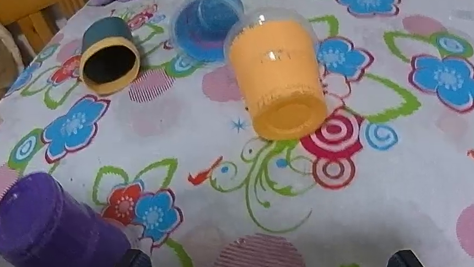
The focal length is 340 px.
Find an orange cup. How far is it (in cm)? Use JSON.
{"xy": [272, 58], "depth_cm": 22.5}
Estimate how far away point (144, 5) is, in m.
0.495
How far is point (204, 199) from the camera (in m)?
0.228
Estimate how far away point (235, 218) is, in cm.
21.6
